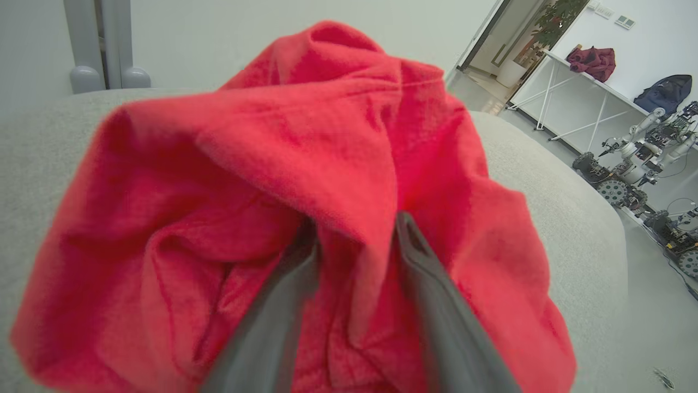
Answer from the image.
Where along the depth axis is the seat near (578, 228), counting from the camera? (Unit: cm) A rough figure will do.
Looks like 42 cm.
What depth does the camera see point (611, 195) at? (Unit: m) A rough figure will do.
The depth is 2.19 m.
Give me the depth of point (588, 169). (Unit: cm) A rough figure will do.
Close to 243 cm.
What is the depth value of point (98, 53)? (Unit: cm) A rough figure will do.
It's 40 cm away.
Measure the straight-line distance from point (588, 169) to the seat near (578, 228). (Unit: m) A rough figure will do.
2.77 m or so.
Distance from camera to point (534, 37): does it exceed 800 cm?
no
